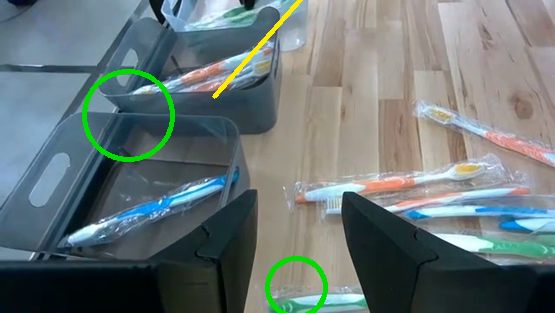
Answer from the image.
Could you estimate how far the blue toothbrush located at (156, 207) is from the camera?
The camera is 290 mm from the blue toothbrush located at (156, 207).
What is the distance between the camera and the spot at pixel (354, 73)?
Close to 371 mm.
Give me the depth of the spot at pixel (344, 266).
Roughly 251 mm from the viewpoint.
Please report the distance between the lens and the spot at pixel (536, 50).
Approximately 348 mm.
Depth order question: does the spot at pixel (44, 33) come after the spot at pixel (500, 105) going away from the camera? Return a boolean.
true
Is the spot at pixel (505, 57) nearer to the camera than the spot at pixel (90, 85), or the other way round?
That's the spot at pixel (505, 57).
